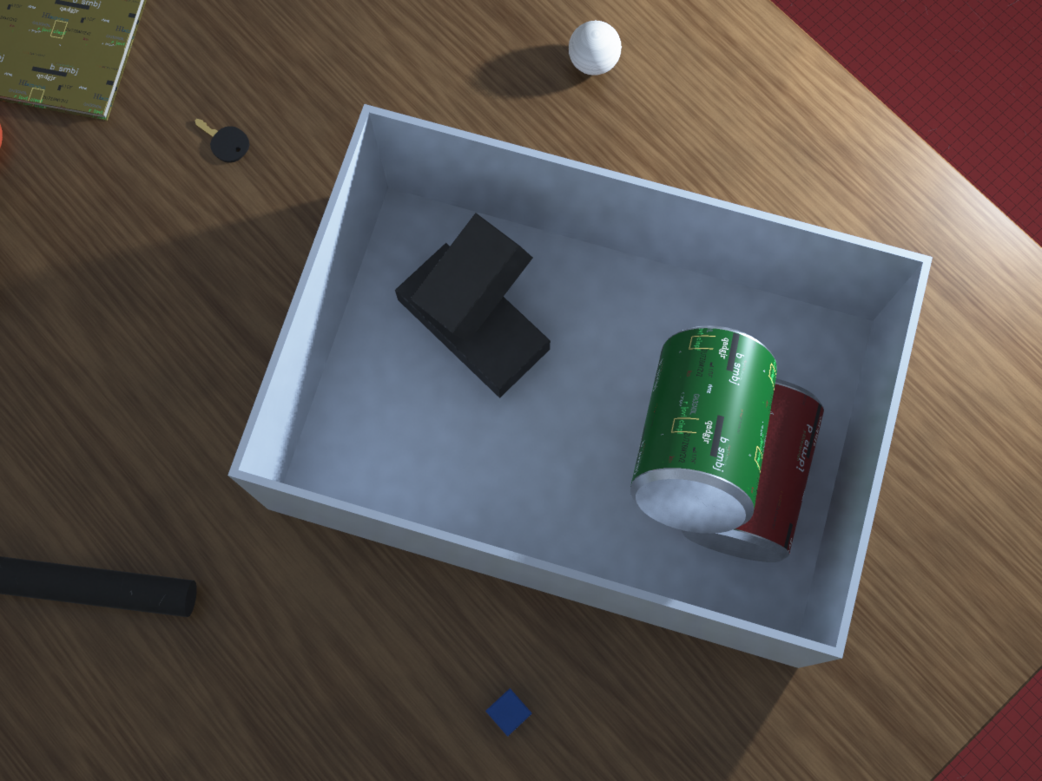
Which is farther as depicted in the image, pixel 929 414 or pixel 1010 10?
pixel 1010 10

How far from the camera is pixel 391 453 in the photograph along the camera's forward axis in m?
0.867

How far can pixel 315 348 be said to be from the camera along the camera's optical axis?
0.844 meters

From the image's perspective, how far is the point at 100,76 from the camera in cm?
93.9

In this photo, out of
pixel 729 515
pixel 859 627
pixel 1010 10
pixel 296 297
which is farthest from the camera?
pixel 1010 10

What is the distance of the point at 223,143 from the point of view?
3.056 ft

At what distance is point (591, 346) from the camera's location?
88.8cm

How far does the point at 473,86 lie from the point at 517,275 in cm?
18.6

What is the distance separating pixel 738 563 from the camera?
846 millimetres

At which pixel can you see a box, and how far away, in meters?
(471,278), 0.831 meters

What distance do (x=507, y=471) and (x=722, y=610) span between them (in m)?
0.175

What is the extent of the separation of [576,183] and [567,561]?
0.845ft

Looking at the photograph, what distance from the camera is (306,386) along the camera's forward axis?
0.850 m

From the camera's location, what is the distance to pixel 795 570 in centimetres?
84.4

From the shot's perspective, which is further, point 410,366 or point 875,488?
point 410,366

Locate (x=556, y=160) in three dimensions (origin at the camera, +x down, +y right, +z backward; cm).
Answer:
(-14.9, 2.3, -79.9)

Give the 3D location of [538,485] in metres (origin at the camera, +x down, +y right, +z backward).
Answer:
(0.067, 0.012, -0.861)

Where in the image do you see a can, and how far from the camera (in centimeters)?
(705, 430), 71.6 centimeters

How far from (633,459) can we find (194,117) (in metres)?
0.425
